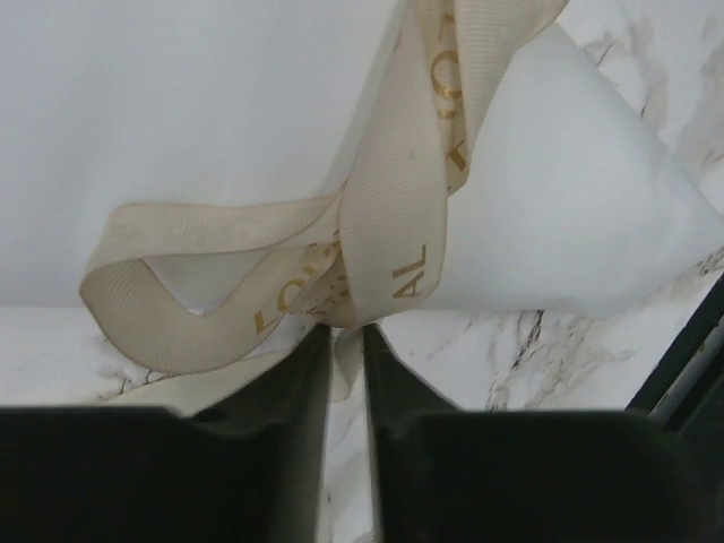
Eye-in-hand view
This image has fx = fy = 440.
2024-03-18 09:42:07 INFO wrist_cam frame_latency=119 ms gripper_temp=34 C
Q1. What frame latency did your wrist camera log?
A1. The logged frame latency was 119 ms.

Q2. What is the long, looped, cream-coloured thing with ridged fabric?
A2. It is a ribbon with printed lettering on it.

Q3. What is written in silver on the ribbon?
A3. The lettering on the ribbon is gold rather than silver, and only parts of it can be read, such as "AL".

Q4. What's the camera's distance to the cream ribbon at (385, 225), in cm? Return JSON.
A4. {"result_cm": 10.1}

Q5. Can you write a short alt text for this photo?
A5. A robot's dark gripper reaches toward a ribbon tied around a smooth white item on a marbled surface.

